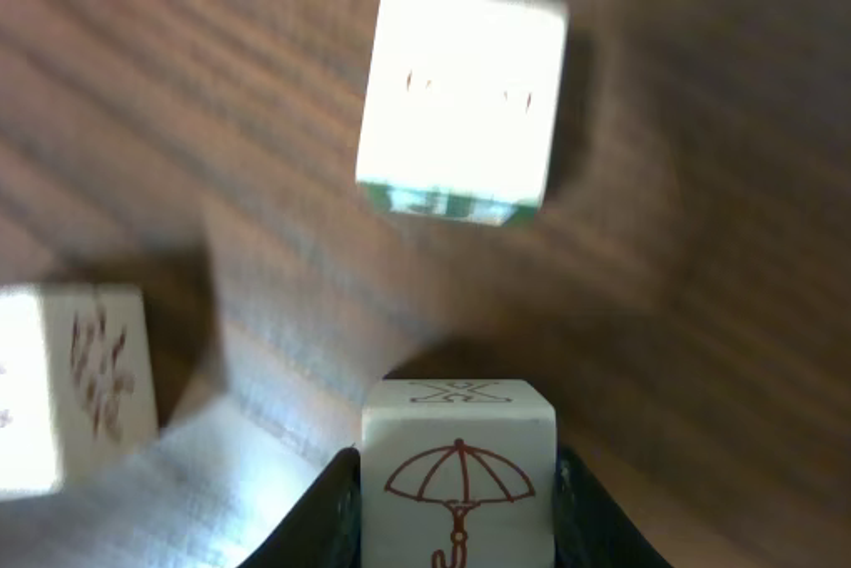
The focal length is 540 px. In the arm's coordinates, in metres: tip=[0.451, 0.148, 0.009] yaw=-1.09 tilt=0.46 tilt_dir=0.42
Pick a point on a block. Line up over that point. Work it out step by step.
Block: at (37, 381)
Where the gripper would land: (447, 497)
Offset right in the image ≈ -0.062 m
Offset up in the image ≈ 0.021 m
Image right, in the arm's axes = (cos(yaw), sin(yaw)) = (cos(-1.09), sin(-1.09)) = (0.462, -0.887)
Image up, in the arm's axes = (-sin(yaw), cos(yaw)) = (0.887, 0.462)
Move = offset right × image right + offset up × image up = -0.062 × (0.462, -0.887) + 0.021 × (0.887, 0.462) = (-0.010, 0.065) m
Target = tip + move = (0.451, 0.148) + (-0.010, 0.065) = (0.441, 0.213) m
Length of the move = √((-0.010)² + 0.065²) = 0.066 m
Lined up already (within 0.02 m)? 0.066 ≥ 0.02, so no
